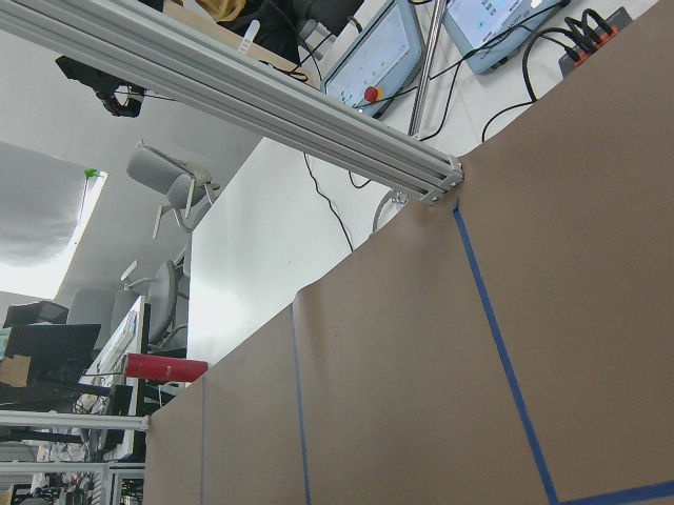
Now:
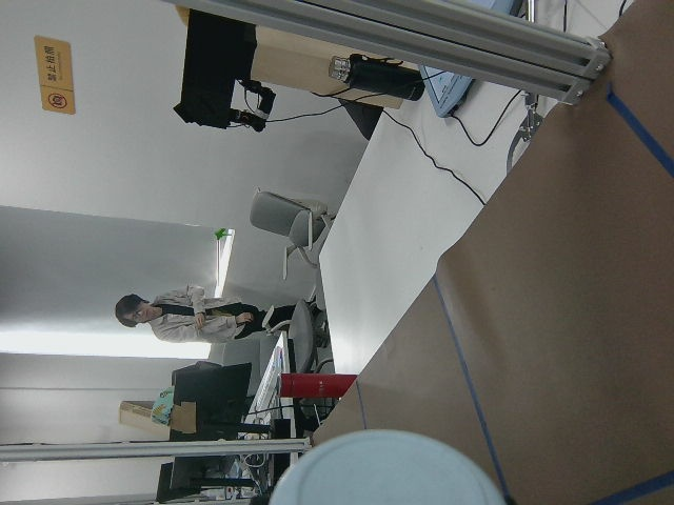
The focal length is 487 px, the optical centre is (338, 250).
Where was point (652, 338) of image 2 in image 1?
[438, 420]
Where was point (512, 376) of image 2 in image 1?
[334, 416]
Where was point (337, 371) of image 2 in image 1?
[189, 351]
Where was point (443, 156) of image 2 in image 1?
[325, 183]
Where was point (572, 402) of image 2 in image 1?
[373, 452]
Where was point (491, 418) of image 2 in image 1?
[311, 446]
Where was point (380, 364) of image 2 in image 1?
[228, 368]
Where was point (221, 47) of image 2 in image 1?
hidden
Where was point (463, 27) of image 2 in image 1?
[346, 133]
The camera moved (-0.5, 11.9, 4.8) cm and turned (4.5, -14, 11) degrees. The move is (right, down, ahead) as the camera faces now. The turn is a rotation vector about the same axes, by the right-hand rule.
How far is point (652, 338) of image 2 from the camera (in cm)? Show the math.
Match in image 1: (438, 420)
Lens distortion: small
With the camera's turn undone = (438, 420) rotated by (-4.5, 14, -11) degrees = (616, 445)
Parallax in y = 445 - 338 = 107 px
Pixels from centre = 445 - 250 = 195 px
Depth = (focal length · move down - pixels from centre · move ahead) / parallax = (487 · 11.9 - 195 · 4.8) / 107 = (5795.3 - 936) / 107 = 4859.3 / 107 = 45.4 cm
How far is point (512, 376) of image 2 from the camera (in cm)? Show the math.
Match in image 1: (334, 416)
Lens distortion: small
With the camera's turn undone = (334, 416) rotated by (-4.5, 14, -11) degrees = (495, 453)
Parallax in y = 453 - 376 = 77 px
Pixels from centre = 453 - 250 = 203 px
Depth = (focal length · move down - pixels from centre · move ahead) / parallax = (487 · 11.9 - 203 · 4.8) / 77 = (5795.3 - 974.4) / 77 = 4820.9 / 77 = 62.6 cm
